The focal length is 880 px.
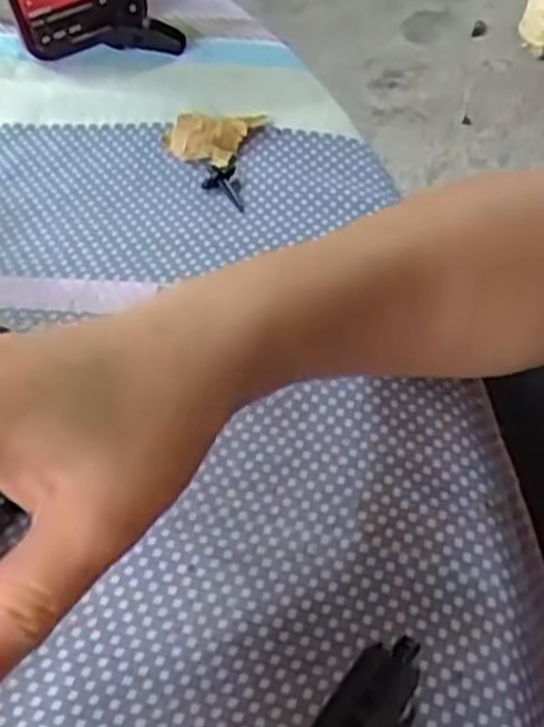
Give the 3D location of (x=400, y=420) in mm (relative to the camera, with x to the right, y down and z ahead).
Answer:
(48, 21, 329)

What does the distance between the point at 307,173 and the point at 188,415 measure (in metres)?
0.222

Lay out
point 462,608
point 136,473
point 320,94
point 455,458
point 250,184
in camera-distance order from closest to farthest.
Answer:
point 136,473 → point 462,608 → point 455,458 → point 250,184 → point 320,94

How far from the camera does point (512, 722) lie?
0.266 m

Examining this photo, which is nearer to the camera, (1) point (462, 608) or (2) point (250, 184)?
(1) point (462, 608)

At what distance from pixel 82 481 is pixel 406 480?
14.2 cm

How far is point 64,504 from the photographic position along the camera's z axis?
20.8cm

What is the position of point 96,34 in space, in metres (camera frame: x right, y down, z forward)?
(-0.101, -0.189, 0.494)

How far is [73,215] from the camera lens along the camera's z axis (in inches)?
16.09

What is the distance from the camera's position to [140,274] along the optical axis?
38.4 centimetres

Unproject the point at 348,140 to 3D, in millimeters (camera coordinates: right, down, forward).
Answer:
(38, -110, 426)

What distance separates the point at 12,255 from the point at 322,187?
14.7 centimetres

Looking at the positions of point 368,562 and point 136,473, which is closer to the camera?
point 136,473

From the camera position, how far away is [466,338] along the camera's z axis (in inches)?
12.30

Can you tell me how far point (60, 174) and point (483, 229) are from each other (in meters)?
0.220

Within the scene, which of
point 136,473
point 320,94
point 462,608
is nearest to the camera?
point 136,473

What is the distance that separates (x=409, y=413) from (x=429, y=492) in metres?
0.033

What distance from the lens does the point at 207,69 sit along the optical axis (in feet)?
1.552

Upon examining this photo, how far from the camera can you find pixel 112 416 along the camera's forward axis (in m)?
0.211

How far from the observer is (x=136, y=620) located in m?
0.292

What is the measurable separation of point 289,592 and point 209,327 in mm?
104

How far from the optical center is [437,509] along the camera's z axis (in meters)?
0.308

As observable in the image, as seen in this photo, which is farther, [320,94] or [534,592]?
[320,94]
